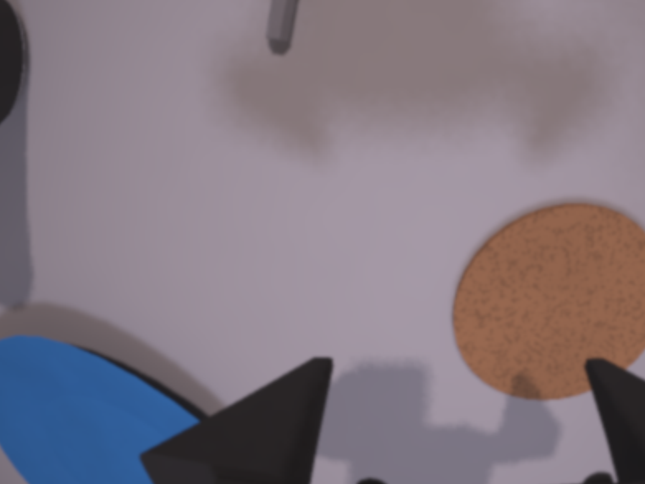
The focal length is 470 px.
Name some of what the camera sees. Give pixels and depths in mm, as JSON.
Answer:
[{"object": "coaster", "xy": [558, 299], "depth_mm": 165}, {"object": "plate", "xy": [94, 450], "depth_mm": 268}]

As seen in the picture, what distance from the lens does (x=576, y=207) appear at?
14.9 centimetres

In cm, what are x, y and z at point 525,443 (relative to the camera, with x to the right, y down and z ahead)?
(9.8, 10.3, 20.2)

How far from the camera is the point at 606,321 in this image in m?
0.164

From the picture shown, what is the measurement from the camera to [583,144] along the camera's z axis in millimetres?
144

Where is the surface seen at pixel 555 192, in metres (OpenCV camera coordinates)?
(0.084, -0.018, 0.153)

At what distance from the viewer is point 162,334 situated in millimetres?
216

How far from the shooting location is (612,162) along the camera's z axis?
14.4 cm

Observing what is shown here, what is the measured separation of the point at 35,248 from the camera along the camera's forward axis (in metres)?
0.214

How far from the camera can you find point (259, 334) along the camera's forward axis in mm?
203

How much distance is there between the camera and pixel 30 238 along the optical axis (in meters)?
0.212
